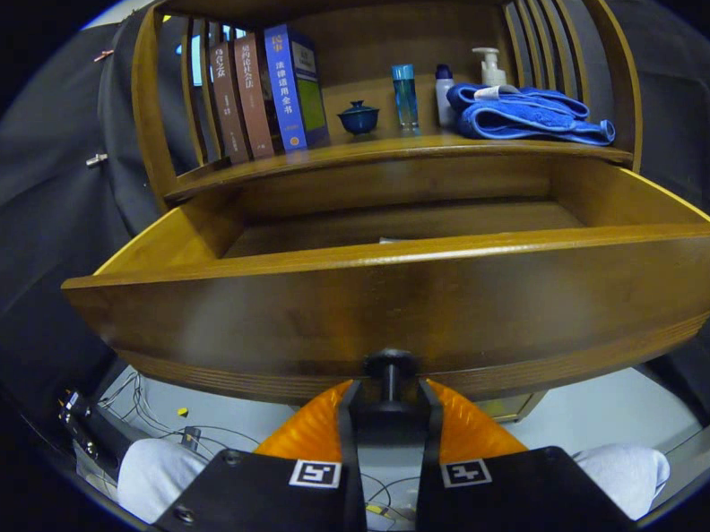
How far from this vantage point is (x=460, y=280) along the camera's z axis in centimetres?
11.3

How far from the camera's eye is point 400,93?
16.13 inches

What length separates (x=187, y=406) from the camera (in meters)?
0.568

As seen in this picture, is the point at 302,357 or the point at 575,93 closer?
the point at 302,357

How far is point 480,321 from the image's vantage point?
0.123 meters

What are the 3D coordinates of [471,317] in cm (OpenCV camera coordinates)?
(5.2, 2.7, 12.2)

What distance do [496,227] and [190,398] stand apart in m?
0.790

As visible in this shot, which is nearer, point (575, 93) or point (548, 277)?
point (548, 277)

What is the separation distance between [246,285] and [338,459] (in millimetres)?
91

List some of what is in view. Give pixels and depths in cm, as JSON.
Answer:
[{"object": "folded blue towel", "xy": [530, 114], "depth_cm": 22.7}, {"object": "small blue lidded cup", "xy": [358, 117], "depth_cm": 42.3}, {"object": "blue bottle", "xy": [403, 96], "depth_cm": 41.1}, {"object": "white pump bottle", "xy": [489, 67], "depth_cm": 35.2}, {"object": "wooden drawer", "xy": [404, 293], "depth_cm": 12.0}, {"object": "countertop", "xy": [386, 150], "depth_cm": 24.8}]

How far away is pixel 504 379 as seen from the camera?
131 millimetres

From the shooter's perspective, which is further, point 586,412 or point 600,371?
point 586,412

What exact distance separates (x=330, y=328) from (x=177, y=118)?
3.705ft

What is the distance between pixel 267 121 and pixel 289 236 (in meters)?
0.221

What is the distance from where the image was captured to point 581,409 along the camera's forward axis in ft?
1.139

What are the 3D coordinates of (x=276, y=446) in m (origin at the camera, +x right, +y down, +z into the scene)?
(-0.030, 0.071, 0.081)

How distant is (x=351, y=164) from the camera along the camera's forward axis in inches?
9.97

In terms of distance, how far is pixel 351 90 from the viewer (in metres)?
0.493
